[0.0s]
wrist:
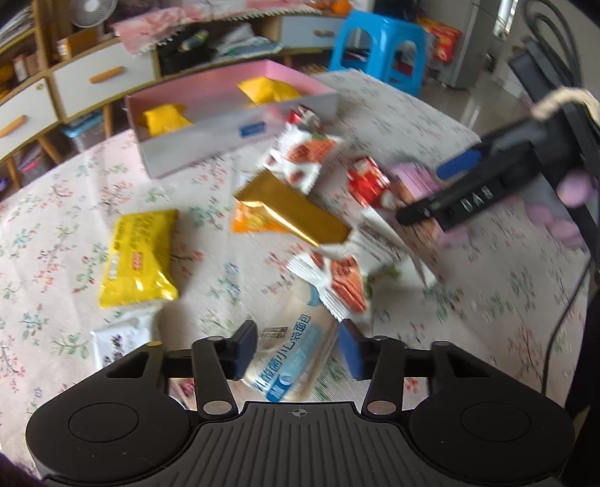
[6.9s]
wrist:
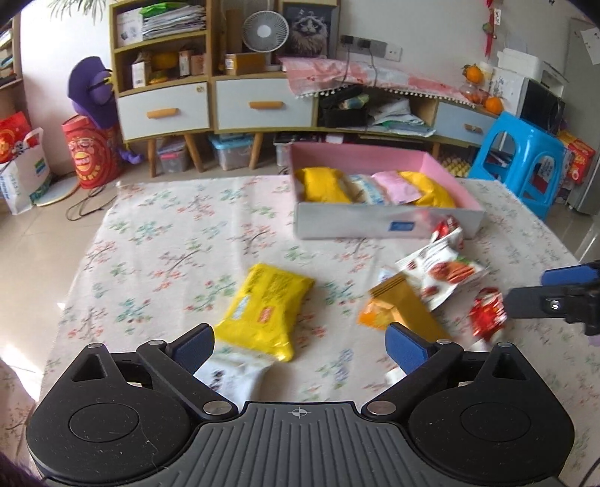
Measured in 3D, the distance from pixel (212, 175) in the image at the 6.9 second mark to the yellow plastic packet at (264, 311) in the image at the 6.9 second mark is 40 inches.
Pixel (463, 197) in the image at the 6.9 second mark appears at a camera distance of 14 inches.
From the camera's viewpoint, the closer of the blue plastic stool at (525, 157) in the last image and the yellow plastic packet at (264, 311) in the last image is the yellow plastic packet.
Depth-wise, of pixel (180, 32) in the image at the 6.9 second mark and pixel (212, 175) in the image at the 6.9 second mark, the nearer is pixel (180, 32) in the image at the 6.9 second mark.
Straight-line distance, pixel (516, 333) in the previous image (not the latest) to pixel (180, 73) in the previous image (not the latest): 46 inches.
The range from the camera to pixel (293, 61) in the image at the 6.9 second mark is 34 inches.
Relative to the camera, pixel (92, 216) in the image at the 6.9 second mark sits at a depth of 34 inches.
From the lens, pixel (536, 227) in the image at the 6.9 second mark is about 15 inches away.
